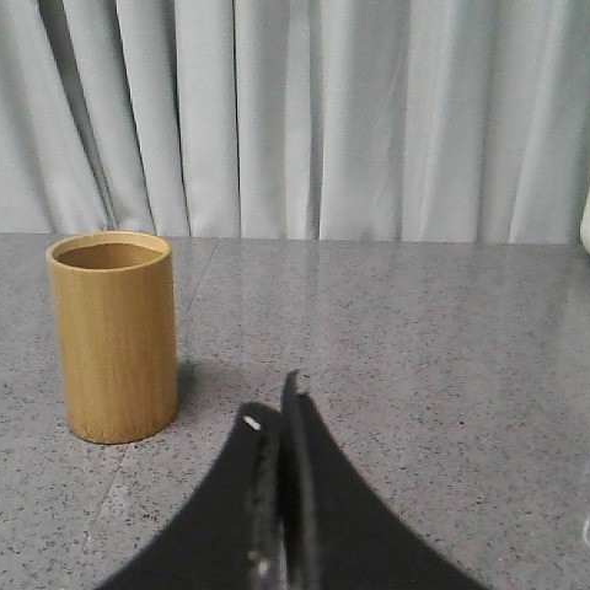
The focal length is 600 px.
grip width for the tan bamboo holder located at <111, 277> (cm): 8
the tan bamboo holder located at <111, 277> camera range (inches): 15
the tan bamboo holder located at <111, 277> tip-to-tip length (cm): 15
